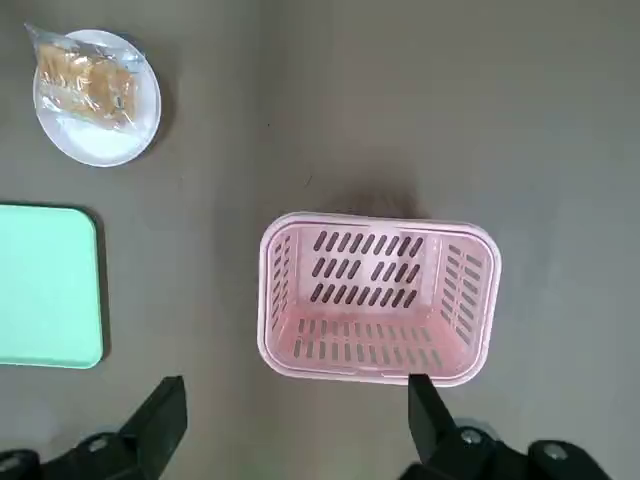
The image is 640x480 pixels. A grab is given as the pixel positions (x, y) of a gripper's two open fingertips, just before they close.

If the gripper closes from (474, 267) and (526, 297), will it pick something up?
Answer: No

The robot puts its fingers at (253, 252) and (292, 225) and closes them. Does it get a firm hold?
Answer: No

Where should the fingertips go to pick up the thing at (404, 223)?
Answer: [[243, 278], [294, 290]]

